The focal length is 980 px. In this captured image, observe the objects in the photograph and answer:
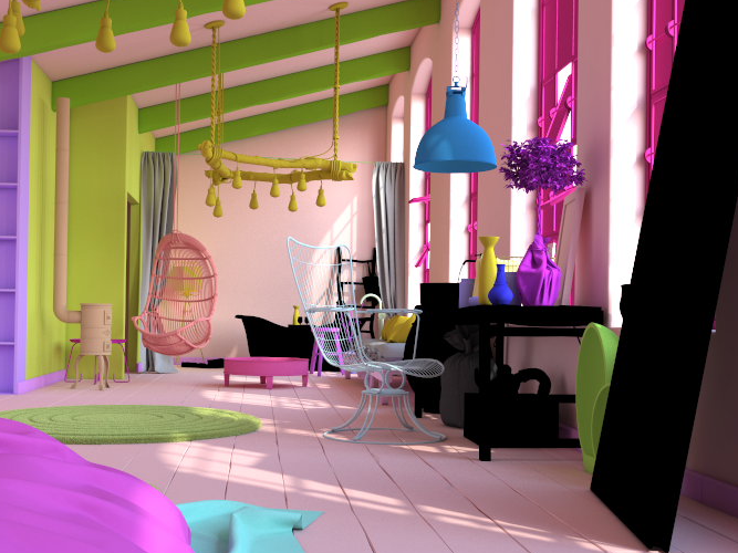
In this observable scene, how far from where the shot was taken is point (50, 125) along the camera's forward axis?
981 cm

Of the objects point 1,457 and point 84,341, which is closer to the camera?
point 1,457

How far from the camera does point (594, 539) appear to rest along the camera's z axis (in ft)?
10.9

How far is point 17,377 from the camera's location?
8539mm

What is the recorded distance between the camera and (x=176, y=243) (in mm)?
10556

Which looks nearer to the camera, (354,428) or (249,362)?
(354,428)

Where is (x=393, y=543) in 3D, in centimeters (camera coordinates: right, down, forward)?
(8, 88, 321)

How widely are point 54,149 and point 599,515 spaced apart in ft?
25.7

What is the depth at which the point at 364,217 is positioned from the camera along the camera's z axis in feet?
47.4

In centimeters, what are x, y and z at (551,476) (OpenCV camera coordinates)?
(87, 95, 467)

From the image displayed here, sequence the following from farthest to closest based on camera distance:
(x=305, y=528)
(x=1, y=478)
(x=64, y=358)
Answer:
(x=64, y=358), (x=305, y=528), (x=1, y=478)

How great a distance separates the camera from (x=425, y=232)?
1220 centimetres

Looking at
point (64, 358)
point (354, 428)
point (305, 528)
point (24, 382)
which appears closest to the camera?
point (305, 528)

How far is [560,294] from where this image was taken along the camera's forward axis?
566cm

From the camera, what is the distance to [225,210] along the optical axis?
14.2m

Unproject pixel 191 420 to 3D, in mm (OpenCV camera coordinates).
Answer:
(-1142, 932, 6263)

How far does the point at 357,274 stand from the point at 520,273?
9.04m

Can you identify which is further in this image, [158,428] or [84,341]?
[84,341]

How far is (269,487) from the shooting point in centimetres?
420

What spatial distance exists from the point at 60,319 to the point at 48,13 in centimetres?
294

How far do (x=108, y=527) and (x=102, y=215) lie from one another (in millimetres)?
9033

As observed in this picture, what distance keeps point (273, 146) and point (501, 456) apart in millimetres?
9691

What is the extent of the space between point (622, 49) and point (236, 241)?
374 inches
